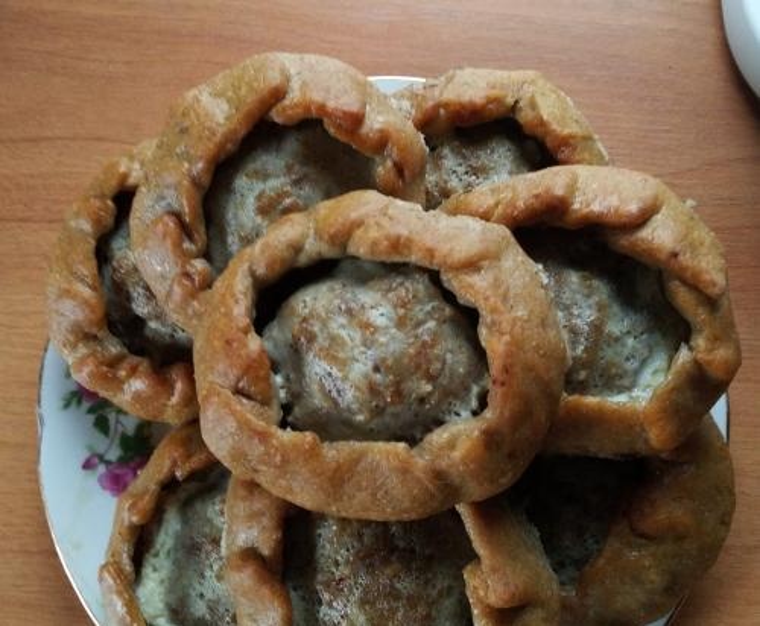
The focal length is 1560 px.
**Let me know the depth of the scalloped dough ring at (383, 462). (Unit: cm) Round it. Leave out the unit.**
46

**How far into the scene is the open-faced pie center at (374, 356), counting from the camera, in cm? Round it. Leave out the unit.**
48

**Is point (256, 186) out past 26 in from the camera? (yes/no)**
No

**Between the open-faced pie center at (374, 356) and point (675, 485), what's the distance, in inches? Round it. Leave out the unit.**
5

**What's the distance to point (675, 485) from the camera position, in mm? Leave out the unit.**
527

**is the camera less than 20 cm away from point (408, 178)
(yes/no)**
No

